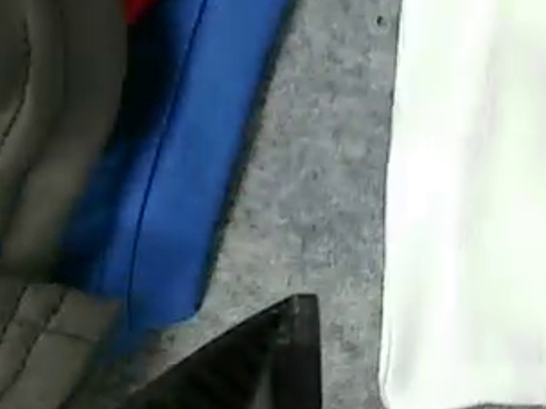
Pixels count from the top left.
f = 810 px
(1) Can you tell how far point column 467, row 259 is from the camera?
Solution: 7.3 in
(2) What's the depth of point column 518, row 174 in this frame?
Solution: 7.0 in
(3) Point column 228, row 390 is how far from the camera?
Solution: 4.3 in
(4) What's the depth of point column 428, row 2 in this frame?
Solution: 6.7 in
